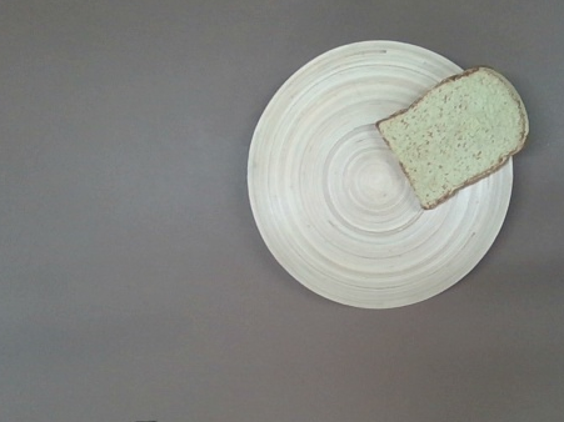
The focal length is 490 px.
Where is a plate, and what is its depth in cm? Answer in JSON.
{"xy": [344, 224], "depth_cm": 59.4}
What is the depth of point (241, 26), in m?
0.576
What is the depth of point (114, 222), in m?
0.641
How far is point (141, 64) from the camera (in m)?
0.598
